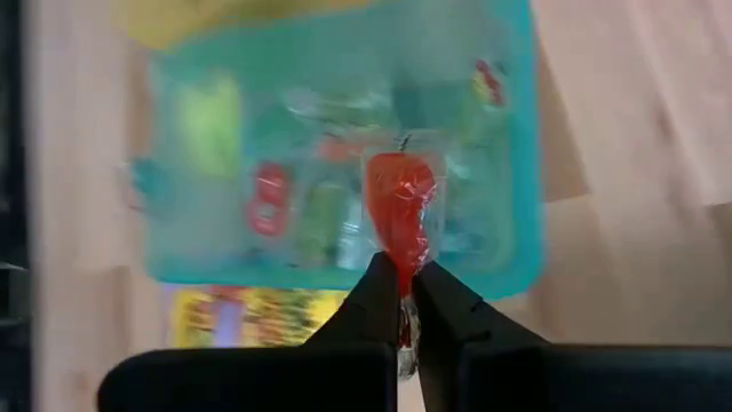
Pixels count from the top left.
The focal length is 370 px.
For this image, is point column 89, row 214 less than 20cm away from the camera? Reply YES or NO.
NO
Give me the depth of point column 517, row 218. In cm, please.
19.5cm
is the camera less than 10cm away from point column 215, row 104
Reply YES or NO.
NO
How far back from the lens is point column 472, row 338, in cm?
6.0cm
